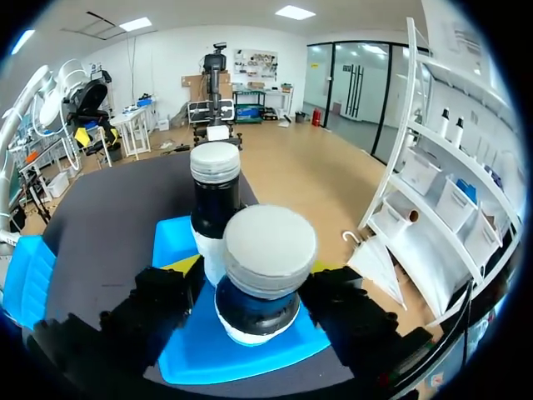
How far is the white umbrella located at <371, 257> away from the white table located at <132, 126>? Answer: 2.636 m.
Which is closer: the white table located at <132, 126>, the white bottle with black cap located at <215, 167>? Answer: The white bottle with black cap.
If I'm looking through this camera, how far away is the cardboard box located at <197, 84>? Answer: 3.020 m.
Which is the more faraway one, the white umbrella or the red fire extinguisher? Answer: The red fire extinguisher.
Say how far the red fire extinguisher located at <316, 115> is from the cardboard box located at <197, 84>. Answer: 2.775 m.
